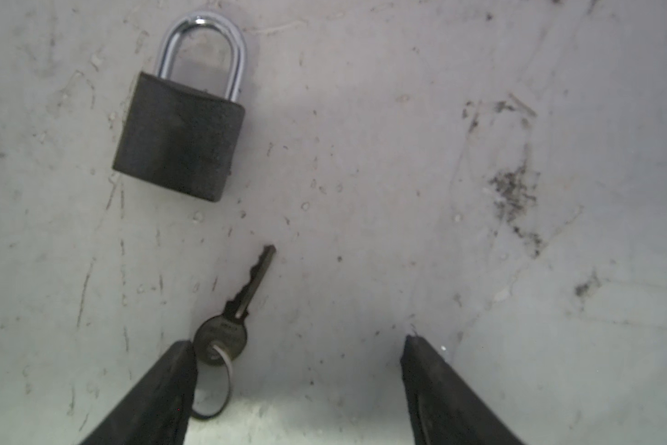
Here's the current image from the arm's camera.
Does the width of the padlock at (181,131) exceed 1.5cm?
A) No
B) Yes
B)
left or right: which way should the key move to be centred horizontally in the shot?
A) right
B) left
A)
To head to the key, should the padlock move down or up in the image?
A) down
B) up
A)
